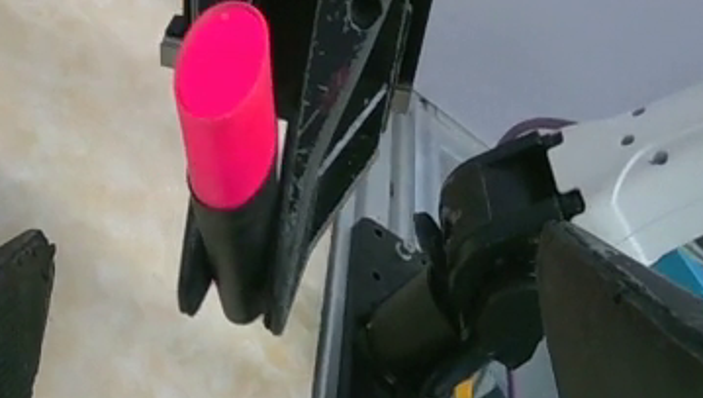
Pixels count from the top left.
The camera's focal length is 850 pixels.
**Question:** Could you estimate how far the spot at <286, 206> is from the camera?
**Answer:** 19.9 cm

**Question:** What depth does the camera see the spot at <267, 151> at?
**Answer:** 16.6 cm

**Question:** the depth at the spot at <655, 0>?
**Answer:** 68.6 cm

